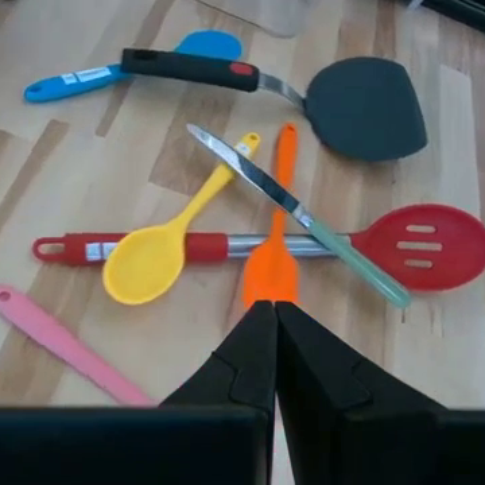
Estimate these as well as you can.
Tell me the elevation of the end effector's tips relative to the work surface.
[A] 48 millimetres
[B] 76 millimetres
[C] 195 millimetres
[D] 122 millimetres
C

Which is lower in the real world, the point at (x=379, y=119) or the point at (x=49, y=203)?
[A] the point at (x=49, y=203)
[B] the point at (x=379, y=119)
A

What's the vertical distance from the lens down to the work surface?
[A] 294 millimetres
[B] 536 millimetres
A

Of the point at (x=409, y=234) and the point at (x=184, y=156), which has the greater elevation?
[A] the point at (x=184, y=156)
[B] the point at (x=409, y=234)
B

